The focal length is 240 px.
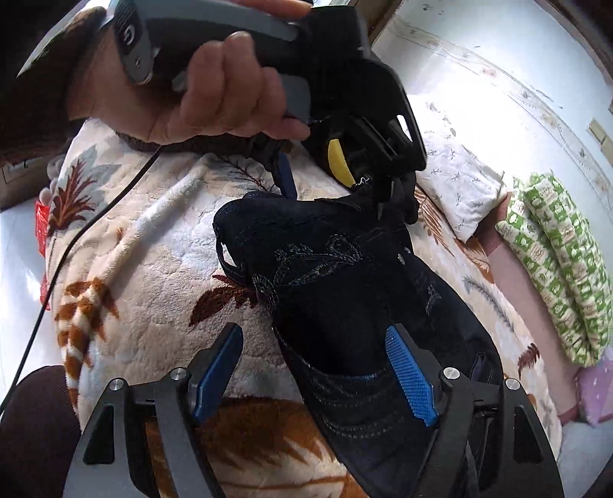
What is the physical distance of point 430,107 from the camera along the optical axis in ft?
1.450

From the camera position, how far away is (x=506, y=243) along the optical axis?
44.2 centimetres

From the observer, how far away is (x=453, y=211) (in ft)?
1.390

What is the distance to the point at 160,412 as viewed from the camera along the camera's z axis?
0.047 m

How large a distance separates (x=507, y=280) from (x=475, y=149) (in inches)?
13.05

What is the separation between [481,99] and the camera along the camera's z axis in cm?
54.9

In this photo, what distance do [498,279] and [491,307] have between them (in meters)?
0.236

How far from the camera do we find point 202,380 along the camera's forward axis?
65 mm

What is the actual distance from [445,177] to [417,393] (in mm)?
482

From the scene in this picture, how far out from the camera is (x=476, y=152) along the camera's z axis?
0.409m

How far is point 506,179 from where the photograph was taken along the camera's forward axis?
44.2cm

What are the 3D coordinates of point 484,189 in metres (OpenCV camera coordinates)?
(0.371, -0.159, 0.394)

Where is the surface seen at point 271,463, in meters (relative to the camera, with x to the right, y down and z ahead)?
(-0.019, 0.094, 0.080)

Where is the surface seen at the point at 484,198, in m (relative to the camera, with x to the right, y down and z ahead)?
(0.369, -0.139, 0.395)

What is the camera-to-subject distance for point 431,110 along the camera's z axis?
17.26 inches
